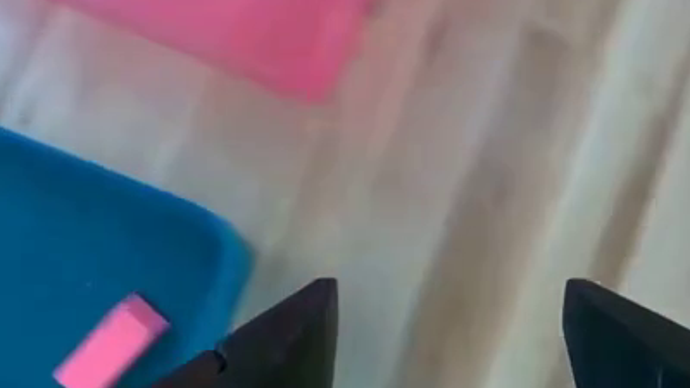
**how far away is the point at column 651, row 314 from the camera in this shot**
84 millimetres

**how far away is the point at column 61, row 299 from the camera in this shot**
281 millimetres

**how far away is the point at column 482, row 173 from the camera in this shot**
268 millimetres

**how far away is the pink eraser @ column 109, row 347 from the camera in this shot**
266 millimetres

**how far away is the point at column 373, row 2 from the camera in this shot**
286 millimetres

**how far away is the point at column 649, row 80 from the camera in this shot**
265 millimetres

